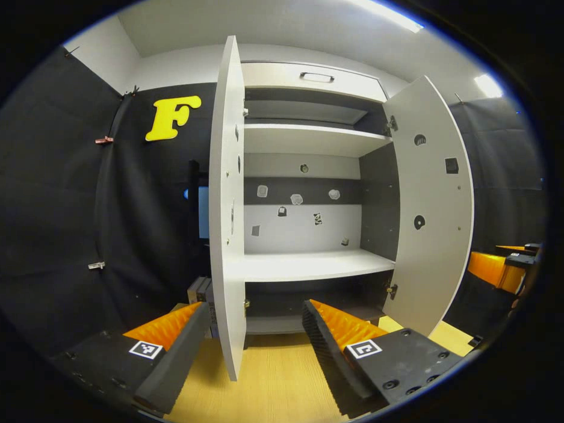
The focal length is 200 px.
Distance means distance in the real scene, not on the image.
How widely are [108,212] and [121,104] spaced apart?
0.646m

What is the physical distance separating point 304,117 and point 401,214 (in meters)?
0.534

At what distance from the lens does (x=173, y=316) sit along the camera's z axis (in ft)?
0.319

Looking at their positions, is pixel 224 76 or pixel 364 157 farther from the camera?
pixel 364 157

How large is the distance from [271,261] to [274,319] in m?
0.226

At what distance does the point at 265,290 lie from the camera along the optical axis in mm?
718

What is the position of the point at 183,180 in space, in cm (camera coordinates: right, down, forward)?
(-42.1, -15.8, 74.6)

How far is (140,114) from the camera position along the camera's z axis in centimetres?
65.0

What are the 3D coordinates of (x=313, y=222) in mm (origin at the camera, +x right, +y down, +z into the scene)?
(122, 47, 737)

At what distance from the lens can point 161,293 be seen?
0.701 metres

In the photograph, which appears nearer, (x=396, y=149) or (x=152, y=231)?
(x=396, y=149)

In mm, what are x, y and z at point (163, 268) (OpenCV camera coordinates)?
(-524, 295, 710)

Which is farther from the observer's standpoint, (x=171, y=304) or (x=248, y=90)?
(x=171, y=304)

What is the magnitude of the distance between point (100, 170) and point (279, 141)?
81.6 centimetres

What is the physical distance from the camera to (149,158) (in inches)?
27.23

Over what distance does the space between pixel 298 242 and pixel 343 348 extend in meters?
0.655

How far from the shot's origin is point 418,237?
0.417 m

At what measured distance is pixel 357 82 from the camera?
46.3cm

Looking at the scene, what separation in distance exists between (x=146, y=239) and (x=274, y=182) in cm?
61.9

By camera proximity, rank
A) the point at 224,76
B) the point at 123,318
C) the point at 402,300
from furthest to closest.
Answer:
the point at 123,318
the point at 402,300
the point at 224,76

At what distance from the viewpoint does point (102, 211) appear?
57.8 cm

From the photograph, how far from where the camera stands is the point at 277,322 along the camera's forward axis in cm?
51.9

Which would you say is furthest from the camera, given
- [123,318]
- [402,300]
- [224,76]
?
[123,318]
